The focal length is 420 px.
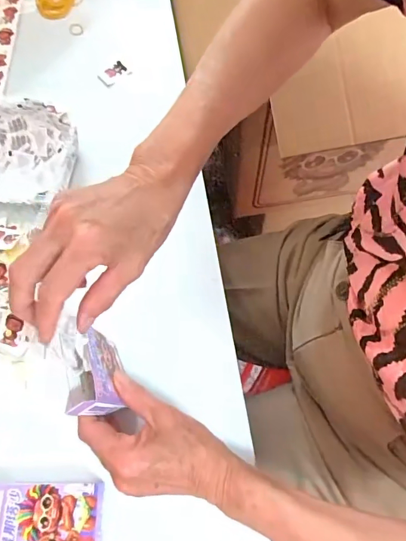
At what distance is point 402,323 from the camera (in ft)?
1.00

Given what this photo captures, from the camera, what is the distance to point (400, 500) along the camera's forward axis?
403 mm

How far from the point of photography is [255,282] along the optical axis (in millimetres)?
553

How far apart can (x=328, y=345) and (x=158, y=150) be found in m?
0.23

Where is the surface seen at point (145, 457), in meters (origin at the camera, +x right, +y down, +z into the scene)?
(-0.043, 0.141, 0.314)

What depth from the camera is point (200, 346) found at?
1.585 feet

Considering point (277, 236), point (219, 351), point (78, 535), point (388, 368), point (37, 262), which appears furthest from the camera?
point (277, 236)

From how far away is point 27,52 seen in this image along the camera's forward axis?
56.9 cm

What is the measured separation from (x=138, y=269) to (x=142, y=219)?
0.121 feet

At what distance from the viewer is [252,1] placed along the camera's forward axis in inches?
11.89

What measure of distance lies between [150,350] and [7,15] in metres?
0.52

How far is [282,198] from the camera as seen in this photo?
868 mm

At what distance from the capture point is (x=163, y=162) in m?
0.29

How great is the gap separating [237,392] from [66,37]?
1.728 feet

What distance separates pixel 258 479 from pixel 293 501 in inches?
1.11

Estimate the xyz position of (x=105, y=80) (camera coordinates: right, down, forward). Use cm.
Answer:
(-12.8, -24.9, 54.6)

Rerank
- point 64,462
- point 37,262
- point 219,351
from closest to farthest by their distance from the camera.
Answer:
point 37,262 < point 64,462 < point 219,351

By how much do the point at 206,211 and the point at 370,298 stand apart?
22.5cm

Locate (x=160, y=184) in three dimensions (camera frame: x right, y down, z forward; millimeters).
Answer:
(-30, -59, 290)

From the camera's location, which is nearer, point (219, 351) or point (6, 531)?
point (6, 531)

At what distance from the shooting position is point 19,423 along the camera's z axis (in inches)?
15.23

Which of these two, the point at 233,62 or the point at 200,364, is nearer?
the point at 233,62

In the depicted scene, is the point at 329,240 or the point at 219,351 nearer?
the point at 329,240
